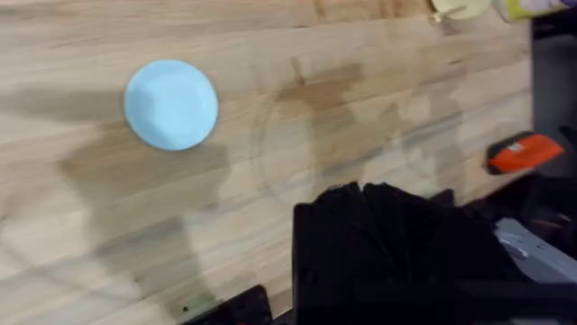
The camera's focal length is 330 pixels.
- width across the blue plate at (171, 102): 115 mm.
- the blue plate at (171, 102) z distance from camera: 428 mm.
